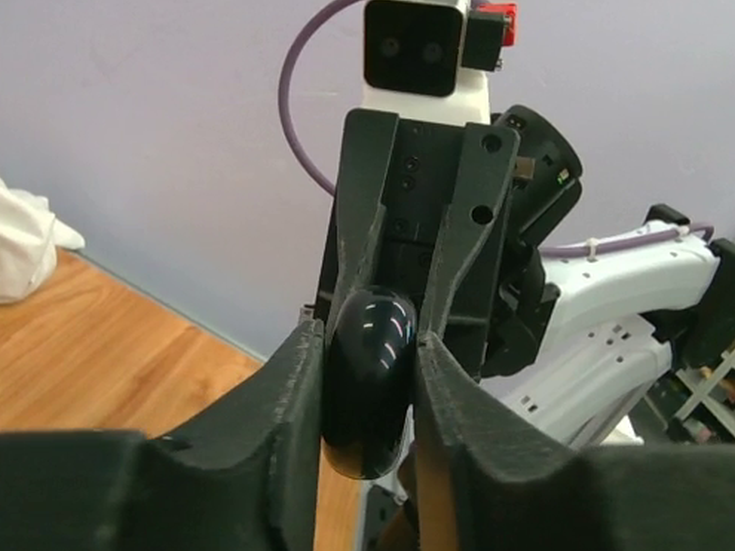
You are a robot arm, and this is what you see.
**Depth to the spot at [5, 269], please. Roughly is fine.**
54 centimeters.

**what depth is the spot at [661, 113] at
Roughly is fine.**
70 centimeters.

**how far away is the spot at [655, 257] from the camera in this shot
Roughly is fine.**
43 centimeters.

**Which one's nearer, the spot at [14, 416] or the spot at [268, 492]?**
The spot at [268, 492].

